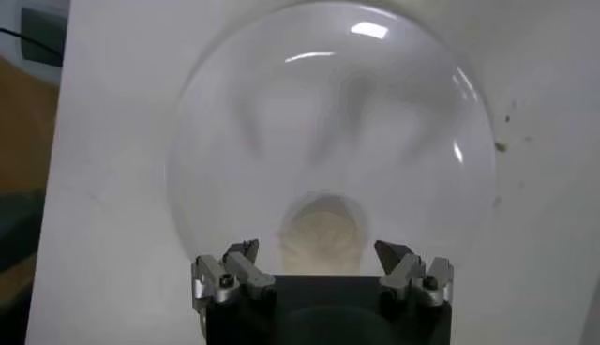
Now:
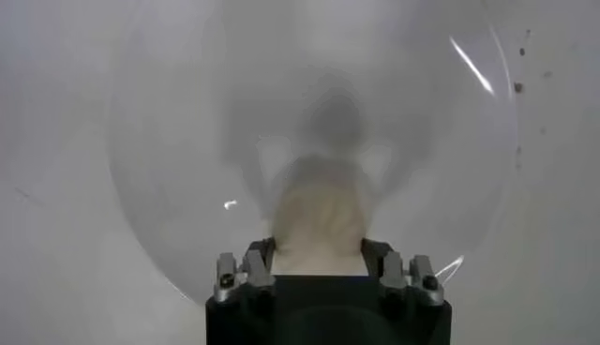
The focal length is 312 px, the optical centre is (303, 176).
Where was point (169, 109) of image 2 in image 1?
[213, 140]
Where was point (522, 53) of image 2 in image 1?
[508, 120]
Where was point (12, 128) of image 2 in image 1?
[88, 142]
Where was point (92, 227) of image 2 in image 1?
[139, 227]
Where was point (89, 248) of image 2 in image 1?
[135, 244]
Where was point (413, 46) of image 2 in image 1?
[417, 107]
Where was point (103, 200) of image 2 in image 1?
[151, 206]
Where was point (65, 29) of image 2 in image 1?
[138, 68]
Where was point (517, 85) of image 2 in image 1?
[500, 146]
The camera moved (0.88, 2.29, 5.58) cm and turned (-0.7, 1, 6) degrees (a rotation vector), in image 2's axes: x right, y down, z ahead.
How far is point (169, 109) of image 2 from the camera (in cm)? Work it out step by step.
In image 1: (213, 140)
Lens distortion: small
Corrected for the turn = (213, 140) rotated by (0.7, -1, -6) degrees = (203, 146)
Disparity in y = 146 − 109 = 37 px
Pixels from centre = 146 − 176 = -30 px
Depth = (focal length × move down − pixels from centre × move ahead) ÷ disparity = (312 × 2.29 − (-30) × 5.58) ÷ 37 = (714.48 − (-167.4)) ÷ 37 = 881.88 ÷ 37 = 23.8 cm
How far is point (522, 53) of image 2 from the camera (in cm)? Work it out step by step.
In image 1: (508, 120)
Lens distortion: small
Corrected for the turn = (508, 120) rotated by (0.7, -1, -6) degrees = (494, 96)
Disparity in y = 96 − 53 = 43 px
Pixels from centre = 96 − 176 = -80 px
Depth = (focal length × move down − pixels from centre × move ahead) ÷ disparity = (312 × 2.29 − (-80) × 5.58) ÷ 43 = (714.48 − (-446.4)) ÷ 43 = 1160.88 ÷ 43 = 27.0 cm
